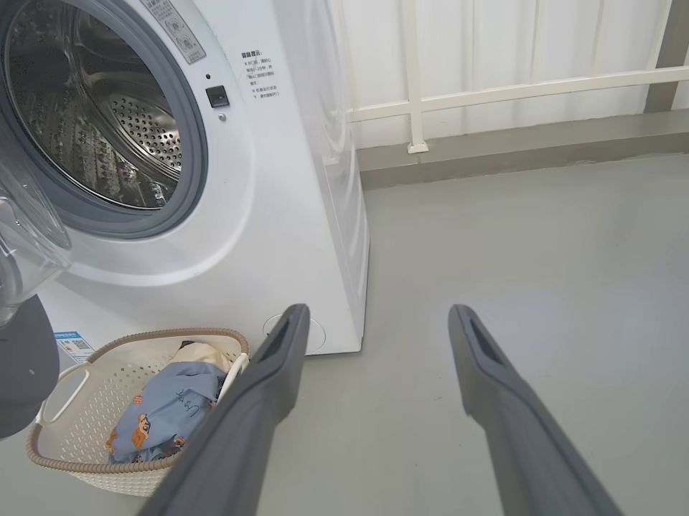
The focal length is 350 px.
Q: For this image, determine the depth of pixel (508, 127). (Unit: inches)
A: 47.2 inches.
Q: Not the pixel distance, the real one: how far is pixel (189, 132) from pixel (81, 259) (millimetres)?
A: 296 millimetres.
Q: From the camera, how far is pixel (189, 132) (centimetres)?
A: 42.8 centimetres.
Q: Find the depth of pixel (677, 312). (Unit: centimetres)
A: 55.3 centimetres.
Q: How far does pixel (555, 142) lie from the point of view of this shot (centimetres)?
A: 103.9 centimetres.
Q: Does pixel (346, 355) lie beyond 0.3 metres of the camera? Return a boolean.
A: True
